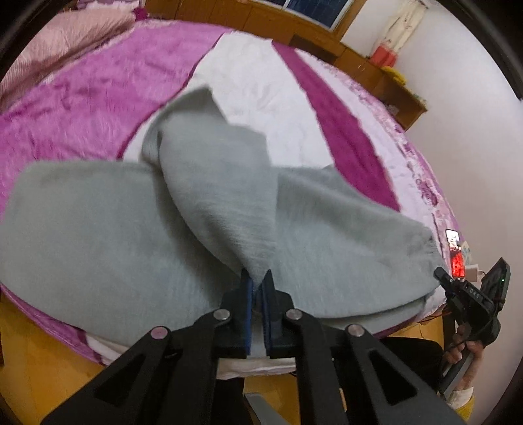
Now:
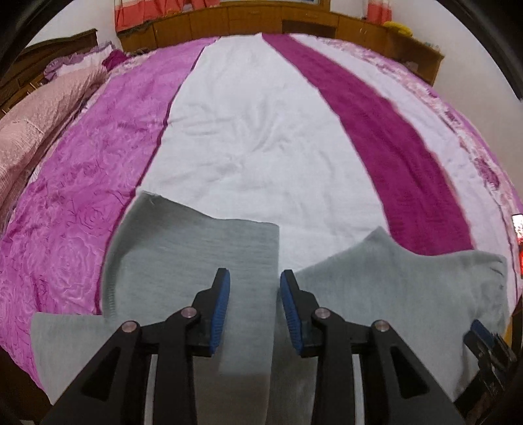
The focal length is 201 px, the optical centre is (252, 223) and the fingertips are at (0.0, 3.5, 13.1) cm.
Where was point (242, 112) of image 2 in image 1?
[250, 87]
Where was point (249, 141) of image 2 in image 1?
[252, 105]
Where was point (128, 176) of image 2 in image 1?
[157, 95]
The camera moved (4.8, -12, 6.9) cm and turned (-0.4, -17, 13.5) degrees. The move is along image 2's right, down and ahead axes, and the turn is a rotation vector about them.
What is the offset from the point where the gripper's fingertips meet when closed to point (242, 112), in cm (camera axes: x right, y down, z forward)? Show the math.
Match in image 1: (250, 87)
Lens distortion: too large to triangulate
Depth by eye ~ 28.2 cm
Right of the camera ~ -1.7 cm
Down from the camera ~ -17.4 cm
Offset = (right, down, depth) - fingertips = (-1.7, -17.4, 28.2) - (0.0, 3.5, 13.1) = (-1.7, -20.9, 15.1) cm
Would the fingertips close on that exact spot? no
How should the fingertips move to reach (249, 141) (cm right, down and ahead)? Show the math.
Match in image 1: (252, 105)
Lens distortion: too large to triangulate
Depth by eye ~ 24.4 cm
Right of the camera ~ -0.4 cm
Down from the camera ~ -10.5 cm
Offset = (right, down, depth) - fingertips = (-0.4, -10.5, 24.4) - (0.0, 3.5, 13.1) = (-0.4, -14.0, 11.3) cm
Would the fingertips close on that exact spot? no
